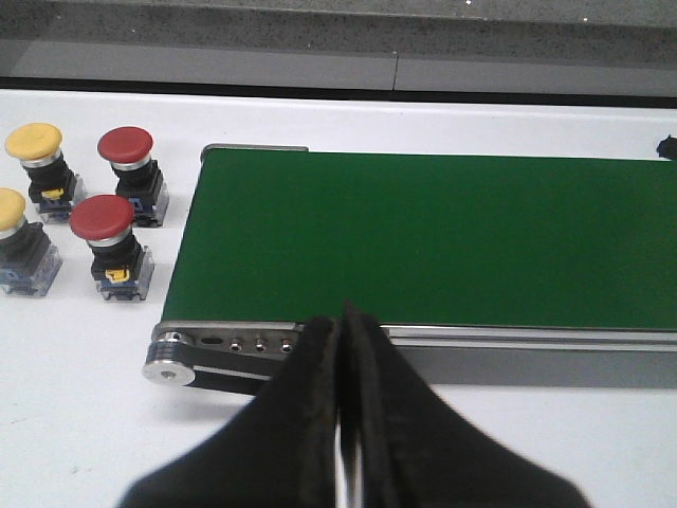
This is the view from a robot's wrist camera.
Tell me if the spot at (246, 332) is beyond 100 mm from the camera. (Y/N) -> Y
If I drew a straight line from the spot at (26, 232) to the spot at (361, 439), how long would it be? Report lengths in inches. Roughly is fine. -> 14 in
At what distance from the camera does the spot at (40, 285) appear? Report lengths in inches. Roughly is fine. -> 15 in
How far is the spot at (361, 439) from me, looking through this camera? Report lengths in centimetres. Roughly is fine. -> 8 cm
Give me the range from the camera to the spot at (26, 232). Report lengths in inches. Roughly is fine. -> 14 in
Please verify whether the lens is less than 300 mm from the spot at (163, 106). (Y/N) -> N
